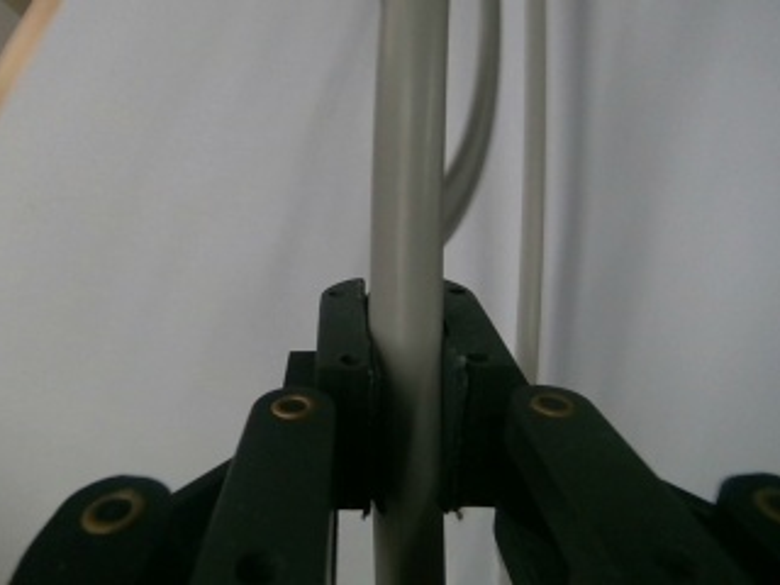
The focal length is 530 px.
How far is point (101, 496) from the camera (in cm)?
6.0
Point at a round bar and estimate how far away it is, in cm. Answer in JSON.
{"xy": [405, 308], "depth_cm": 8.4}
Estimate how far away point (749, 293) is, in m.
0.160
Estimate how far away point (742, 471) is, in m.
0.146
